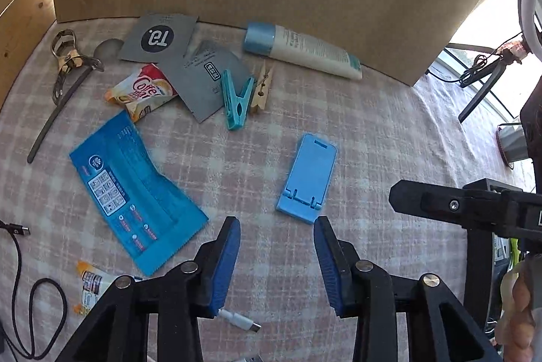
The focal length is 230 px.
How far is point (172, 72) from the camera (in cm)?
16.5
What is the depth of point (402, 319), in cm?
16.5
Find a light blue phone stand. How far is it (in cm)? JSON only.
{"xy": [307, 181], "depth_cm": 18.2}
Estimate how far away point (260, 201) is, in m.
0.170
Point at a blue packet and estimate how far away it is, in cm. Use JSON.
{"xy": [132, 192], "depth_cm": 14.0}
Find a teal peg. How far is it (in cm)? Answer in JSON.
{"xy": [237, 99], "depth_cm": 17.6}
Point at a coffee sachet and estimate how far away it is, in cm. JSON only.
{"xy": [143, 91], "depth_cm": 16.1}
